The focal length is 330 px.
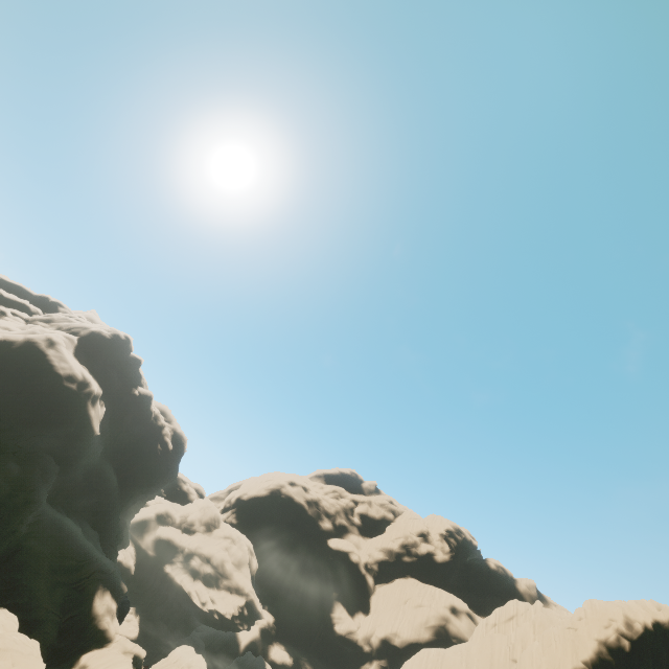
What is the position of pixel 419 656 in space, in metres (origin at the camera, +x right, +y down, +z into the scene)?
(13.63, 51.61, 53.53)

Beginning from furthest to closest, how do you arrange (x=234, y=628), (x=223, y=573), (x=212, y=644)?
(x=212, y=644)
(x=223, y=573)
(x=234, y=628)

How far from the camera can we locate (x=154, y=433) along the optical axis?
2359 inches

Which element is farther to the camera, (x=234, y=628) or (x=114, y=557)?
(x=234, y=628)

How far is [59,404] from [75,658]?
79.0ft

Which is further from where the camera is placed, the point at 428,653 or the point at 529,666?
the point at 428,653

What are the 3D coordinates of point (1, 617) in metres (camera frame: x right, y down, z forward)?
(-23.37, 19.85, 23.48)

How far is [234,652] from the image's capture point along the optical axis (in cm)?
7831

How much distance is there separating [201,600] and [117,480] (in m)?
32.7

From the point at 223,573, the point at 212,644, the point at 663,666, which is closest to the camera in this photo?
the point at 663,666

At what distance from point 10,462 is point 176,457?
32.5 metres

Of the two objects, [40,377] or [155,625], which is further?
[155,625]

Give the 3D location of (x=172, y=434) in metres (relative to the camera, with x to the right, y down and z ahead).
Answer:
(-31.53, 19.49, 65.31)

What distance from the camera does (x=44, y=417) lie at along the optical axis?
35.1 m

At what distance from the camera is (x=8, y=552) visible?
31.1 metres

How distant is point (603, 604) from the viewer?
38000mm

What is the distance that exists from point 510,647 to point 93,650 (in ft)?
171

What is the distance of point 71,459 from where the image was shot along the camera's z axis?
4009 cm

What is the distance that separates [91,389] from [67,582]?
20.3 meters

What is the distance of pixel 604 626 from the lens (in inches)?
1416

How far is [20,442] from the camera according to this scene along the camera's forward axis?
113 feet

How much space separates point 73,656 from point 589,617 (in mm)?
53512

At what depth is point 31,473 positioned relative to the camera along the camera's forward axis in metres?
33.4
